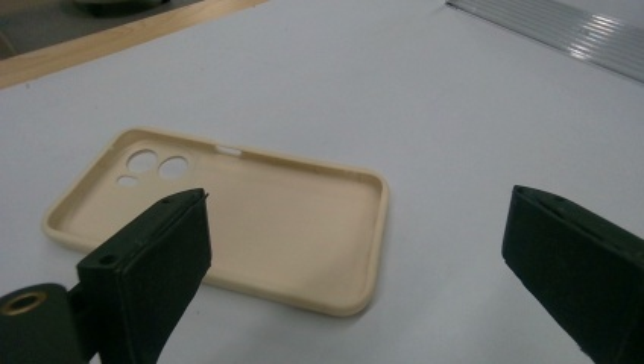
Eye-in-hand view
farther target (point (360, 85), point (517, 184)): point (360, 85)
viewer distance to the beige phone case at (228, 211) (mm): 181
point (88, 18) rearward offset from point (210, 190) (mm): 1392
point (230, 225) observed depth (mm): 175
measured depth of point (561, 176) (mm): 196
